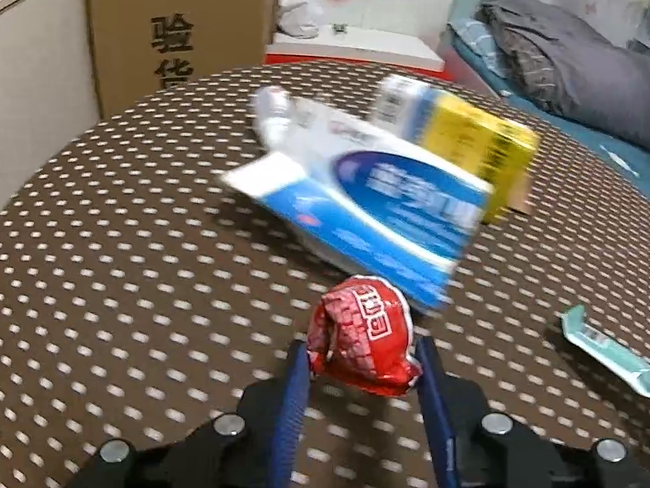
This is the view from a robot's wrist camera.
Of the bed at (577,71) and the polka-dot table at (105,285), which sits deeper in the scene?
The bed

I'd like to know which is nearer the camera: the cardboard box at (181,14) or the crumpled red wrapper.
The crumpled red wrapper

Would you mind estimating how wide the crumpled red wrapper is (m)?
0.033 m

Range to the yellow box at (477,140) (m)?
0.204 m

